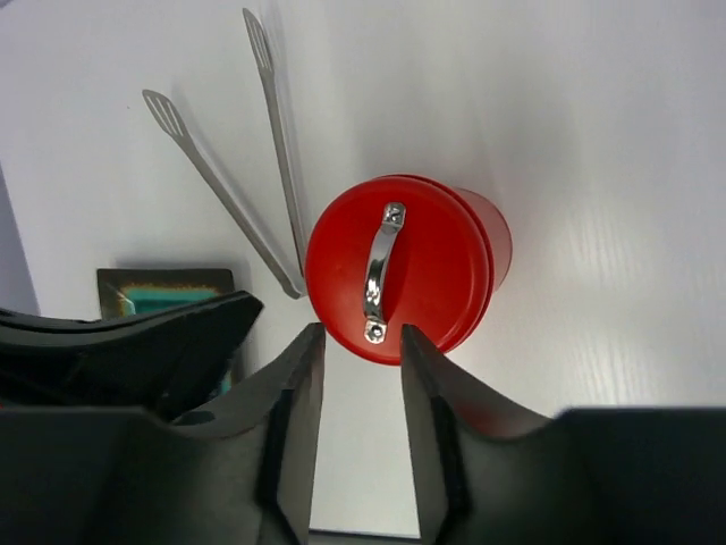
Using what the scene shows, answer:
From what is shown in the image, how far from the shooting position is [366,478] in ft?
1.50

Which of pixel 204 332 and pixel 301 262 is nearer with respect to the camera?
pixel 204 332

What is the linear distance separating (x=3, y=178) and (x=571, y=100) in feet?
2.44

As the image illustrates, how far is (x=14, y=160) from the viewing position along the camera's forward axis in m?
0.60

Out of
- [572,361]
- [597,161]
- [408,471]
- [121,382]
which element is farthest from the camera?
[408,471]

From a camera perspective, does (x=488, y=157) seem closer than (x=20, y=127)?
Yes

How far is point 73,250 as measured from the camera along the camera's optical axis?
1.914 ft

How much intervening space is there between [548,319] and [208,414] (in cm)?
34.2

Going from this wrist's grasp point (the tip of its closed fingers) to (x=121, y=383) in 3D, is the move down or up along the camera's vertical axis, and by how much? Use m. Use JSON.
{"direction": "down", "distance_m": 0.030}

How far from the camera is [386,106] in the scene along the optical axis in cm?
39.6

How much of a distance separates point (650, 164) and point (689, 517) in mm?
365

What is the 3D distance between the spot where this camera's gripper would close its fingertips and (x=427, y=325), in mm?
95

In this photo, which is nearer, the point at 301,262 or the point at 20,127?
the point at 301,262

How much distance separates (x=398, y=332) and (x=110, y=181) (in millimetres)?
467

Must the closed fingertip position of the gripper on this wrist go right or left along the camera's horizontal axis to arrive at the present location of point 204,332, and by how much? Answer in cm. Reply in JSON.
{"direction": "left", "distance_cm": 8.2}

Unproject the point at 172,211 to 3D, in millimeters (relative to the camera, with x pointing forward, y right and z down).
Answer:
(507, -223, -75)

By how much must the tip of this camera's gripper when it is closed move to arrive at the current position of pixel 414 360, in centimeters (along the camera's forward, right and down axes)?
(-4.1, 1.3, 0.1)

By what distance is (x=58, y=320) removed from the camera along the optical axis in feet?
0.67

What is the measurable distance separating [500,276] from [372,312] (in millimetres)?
151

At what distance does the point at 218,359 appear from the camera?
235mm

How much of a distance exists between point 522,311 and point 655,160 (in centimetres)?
15.0

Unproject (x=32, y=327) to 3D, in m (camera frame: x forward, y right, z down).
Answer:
(0.189, -0.144, 0.022)

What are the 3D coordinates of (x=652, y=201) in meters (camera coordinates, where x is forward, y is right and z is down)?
(0.328, 0.213, -0.057)

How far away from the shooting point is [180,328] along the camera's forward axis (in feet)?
0.72

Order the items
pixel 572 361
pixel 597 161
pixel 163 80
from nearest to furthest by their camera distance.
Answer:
1. pixel 597 161
2. pixel 572 361
3. pixel 163 80

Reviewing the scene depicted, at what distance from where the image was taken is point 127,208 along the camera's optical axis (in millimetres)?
534

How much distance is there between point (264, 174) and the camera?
0.45m
